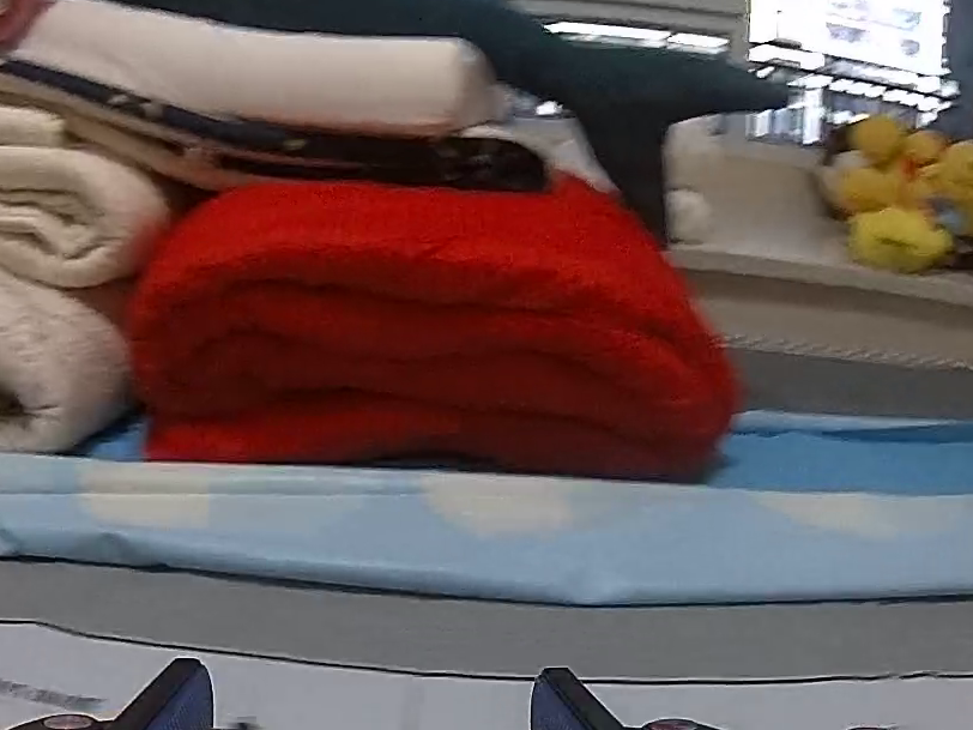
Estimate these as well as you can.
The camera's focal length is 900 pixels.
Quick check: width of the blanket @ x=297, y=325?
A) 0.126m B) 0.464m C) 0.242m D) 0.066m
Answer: C
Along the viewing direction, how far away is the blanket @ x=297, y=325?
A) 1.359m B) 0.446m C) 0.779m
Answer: C
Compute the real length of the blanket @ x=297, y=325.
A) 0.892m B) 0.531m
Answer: B
